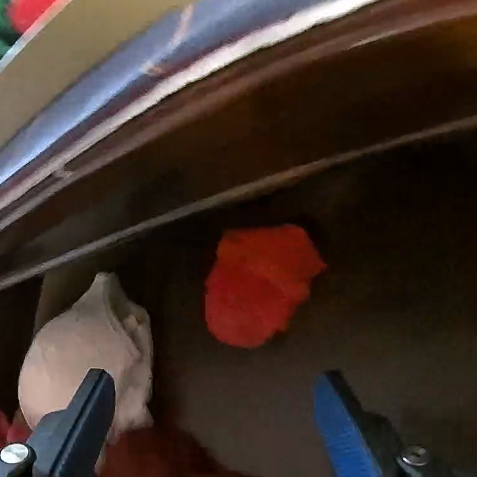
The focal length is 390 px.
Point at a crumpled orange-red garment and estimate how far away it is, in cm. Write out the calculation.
Pixel: (259, 282)
Opposite edges: (219, 341), (290, 224)
Size in the image = √((290 - 219)² + (341 - 224)²) = 137 px
Physical size ≈ 7.8 cm
Depth = focal length × physical size / size in the image = 390 × 7.8 / 137 = 22.2 cm
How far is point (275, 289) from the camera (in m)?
0.216
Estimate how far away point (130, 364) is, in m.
0.252
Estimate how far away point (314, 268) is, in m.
0.212
